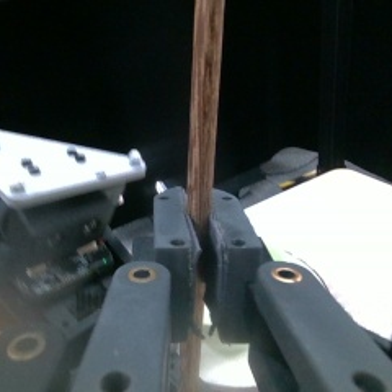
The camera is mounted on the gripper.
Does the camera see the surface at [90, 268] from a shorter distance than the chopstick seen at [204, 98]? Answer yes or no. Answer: no
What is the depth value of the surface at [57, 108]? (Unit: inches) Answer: approx. 44.5 in
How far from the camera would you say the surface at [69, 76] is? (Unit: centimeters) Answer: approx. 110.9 cm
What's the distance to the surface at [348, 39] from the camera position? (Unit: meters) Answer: approx. 1.360 m
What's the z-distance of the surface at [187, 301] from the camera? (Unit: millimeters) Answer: approx. 77 mm
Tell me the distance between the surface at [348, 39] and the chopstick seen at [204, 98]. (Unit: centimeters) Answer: approx. 149.7 cm
